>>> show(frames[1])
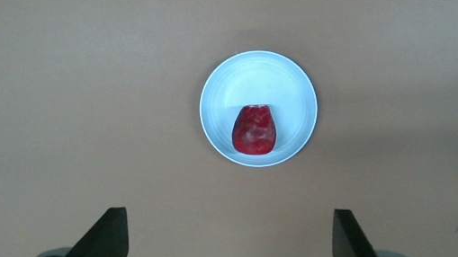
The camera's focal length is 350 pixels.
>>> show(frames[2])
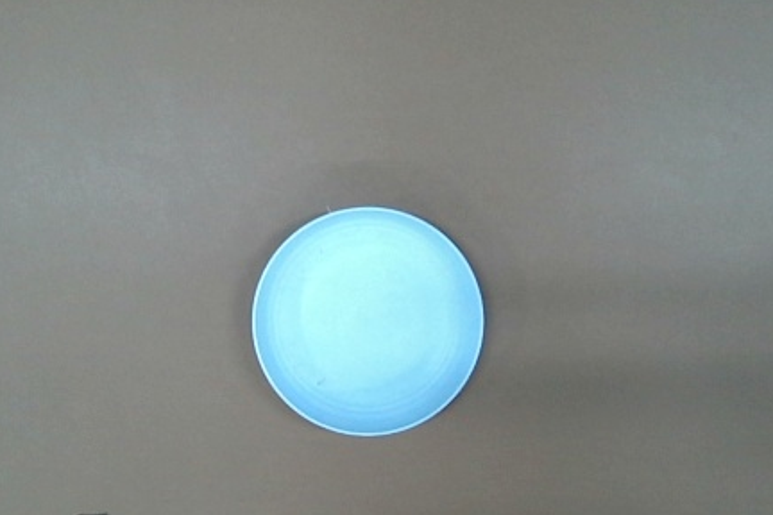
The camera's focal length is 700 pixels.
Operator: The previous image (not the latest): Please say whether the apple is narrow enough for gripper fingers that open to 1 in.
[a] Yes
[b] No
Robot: b
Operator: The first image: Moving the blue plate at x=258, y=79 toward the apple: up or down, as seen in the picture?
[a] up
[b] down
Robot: b
